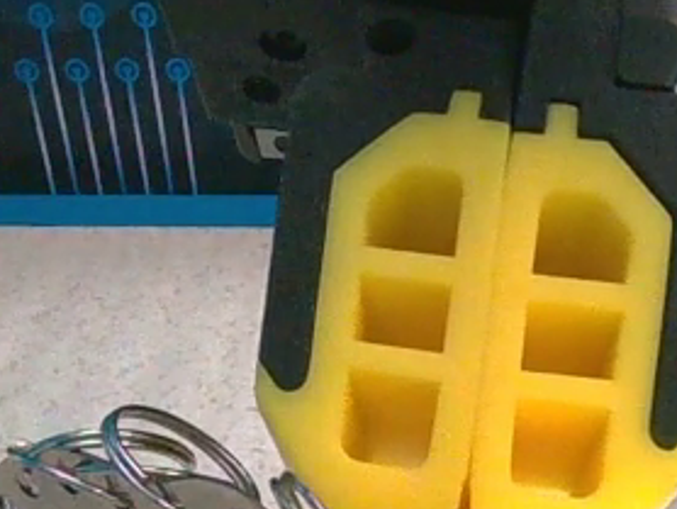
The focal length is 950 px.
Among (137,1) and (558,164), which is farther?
(137,1)

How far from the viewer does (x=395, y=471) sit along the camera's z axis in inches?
4.06

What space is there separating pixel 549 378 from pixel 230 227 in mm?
574

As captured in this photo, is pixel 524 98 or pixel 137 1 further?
pixel 137 1

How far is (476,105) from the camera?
0.362ft

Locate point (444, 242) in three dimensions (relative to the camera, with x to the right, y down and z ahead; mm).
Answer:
(13, -1, 114)

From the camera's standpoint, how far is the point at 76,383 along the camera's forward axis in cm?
52.0

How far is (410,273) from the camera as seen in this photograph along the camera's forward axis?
4.19 inches

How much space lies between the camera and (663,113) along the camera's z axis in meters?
0.105

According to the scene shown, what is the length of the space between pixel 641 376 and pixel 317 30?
64 millimetres

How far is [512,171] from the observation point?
0.107m

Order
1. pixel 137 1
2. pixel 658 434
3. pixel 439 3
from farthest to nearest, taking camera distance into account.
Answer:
1. pixel 137 1
2. pixel 439 3
3. pixel 658 434

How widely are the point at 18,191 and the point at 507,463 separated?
2.330ft

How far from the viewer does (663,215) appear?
4.06 inches

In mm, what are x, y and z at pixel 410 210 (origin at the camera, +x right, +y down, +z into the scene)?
(9, -5, 113)

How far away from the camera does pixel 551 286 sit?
10.4 cm

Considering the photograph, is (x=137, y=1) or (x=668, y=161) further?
(x=137, y=1)

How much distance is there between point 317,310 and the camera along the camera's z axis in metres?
0.108

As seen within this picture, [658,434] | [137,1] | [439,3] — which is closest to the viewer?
[658,434]

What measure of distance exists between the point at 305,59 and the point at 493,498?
6.8 cm

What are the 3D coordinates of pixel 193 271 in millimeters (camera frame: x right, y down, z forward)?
(-91, 11, 619)

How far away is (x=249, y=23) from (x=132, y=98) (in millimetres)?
598

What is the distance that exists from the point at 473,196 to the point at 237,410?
39.9cm
